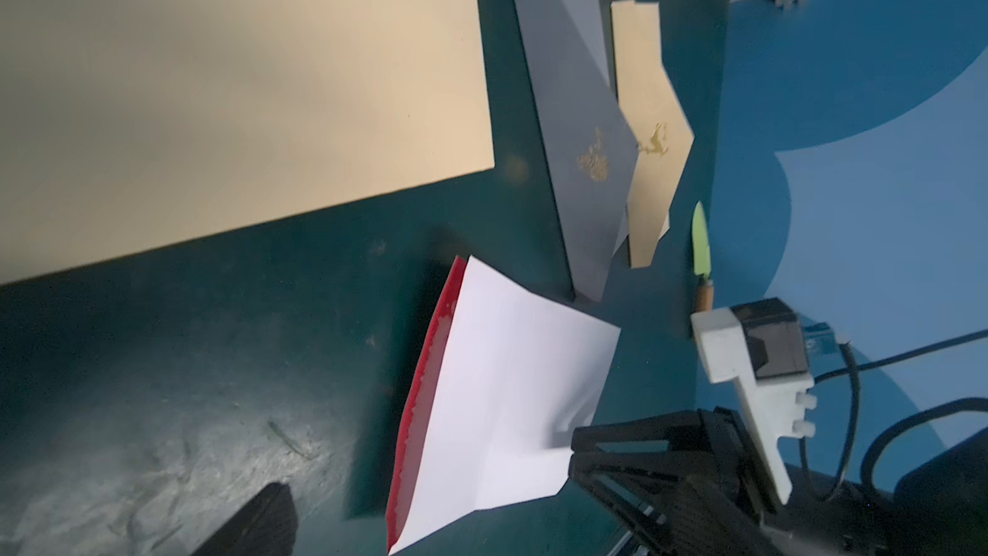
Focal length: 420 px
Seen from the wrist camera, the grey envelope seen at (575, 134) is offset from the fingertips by six centimetres to the right.
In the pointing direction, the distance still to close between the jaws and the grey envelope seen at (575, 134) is twenty centimetres.
